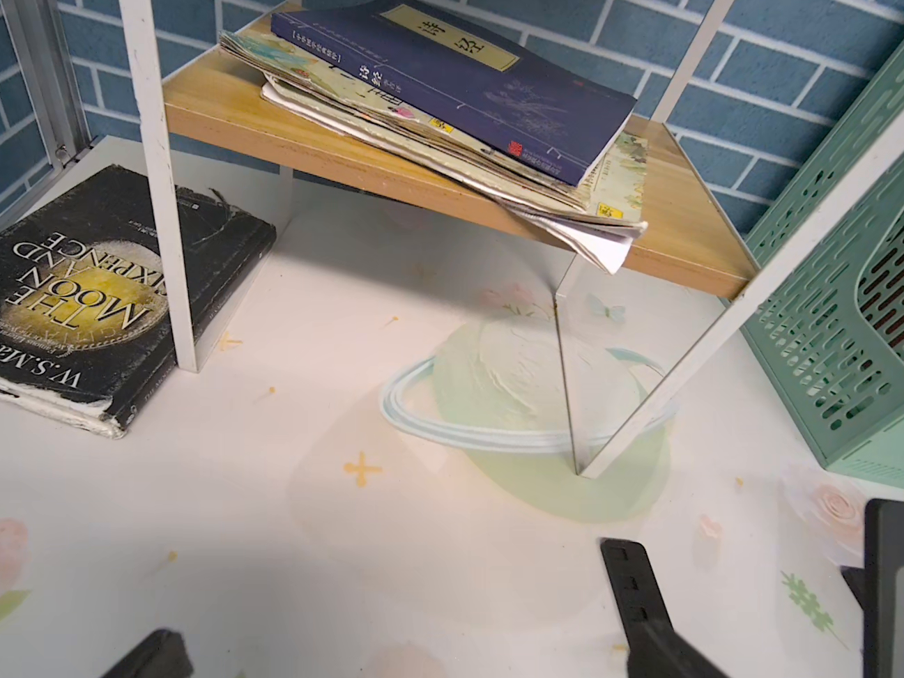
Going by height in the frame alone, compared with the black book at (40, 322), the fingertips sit lower.
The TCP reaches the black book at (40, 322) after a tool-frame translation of 0.229 m to the left, 0.020 m down and 0.209 m forward.
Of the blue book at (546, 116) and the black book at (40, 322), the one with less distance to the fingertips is the blue book.
